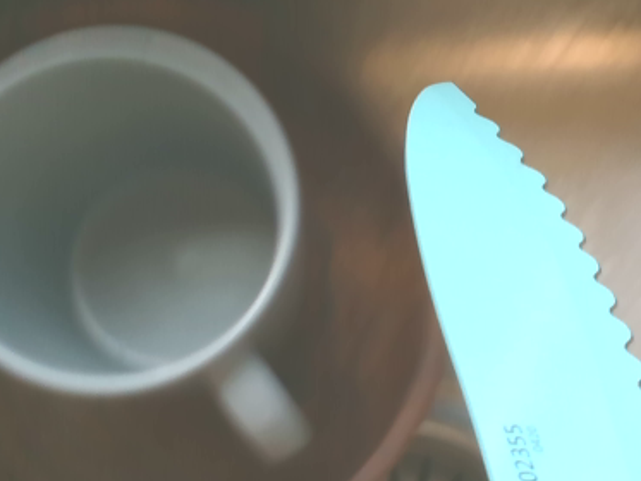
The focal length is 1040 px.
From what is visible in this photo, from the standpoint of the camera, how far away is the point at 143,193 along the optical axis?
328 mm

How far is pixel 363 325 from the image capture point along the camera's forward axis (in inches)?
12.44

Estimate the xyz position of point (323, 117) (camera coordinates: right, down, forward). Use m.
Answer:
(0.001, -0.037, 0.315)

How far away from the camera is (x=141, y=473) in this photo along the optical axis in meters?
0.309

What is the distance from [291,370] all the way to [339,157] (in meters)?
0.066

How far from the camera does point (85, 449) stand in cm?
31.2

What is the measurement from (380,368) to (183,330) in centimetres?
6.0

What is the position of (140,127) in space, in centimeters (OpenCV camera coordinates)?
(-5.1, -3.2, 30.6)

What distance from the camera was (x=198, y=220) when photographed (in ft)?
1.065

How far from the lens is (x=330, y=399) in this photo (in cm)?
31.2

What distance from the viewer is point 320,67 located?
12.25 inches

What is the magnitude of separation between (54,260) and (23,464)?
6.0cm

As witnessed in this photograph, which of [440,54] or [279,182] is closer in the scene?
[279,182]

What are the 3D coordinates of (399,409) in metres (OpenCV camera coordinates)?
(0.022, 0.048, 0.293)

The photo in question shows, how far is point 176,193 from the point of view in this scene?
32.8 centimetres

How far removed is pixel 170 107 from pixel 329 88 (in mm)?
48

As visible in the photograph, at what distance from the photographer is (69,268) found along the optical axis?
31.8 cm

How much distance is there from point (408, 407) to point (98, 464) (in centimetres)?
9.6

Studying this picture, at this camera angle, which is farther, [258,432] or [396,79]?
[396,79]

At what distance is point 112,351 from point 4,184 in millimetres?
58
